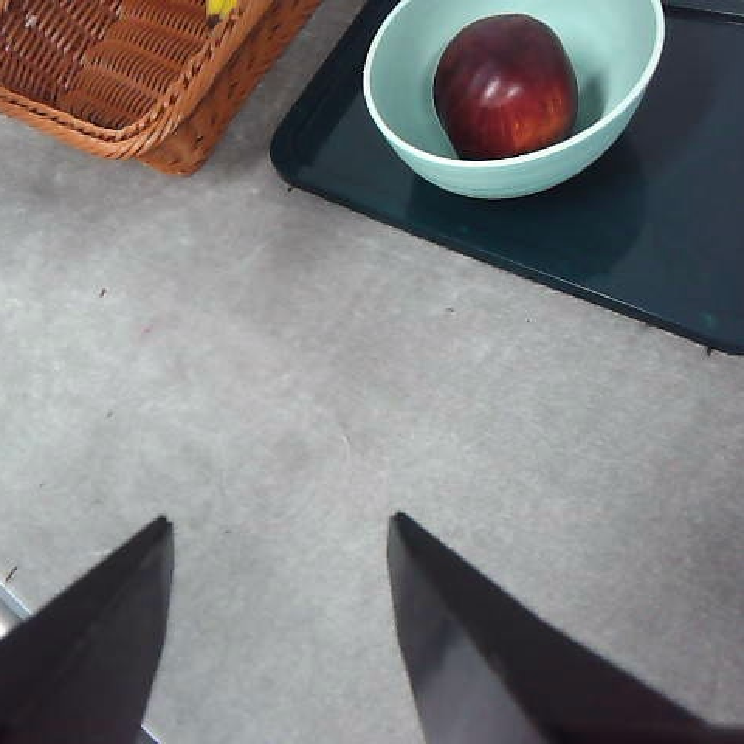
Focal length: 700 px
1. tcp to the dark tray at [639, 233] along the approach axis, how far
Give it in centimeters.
19.6 centimeters.
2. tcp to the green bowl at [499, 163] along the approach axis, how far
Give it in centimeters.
18.1 centimeters.
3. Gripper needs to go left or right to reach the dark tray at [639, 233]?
Right.
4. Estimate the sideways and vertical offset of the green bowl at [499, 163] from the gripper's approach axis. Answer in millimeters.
Right 86 millimeters, up 48 millimeters.
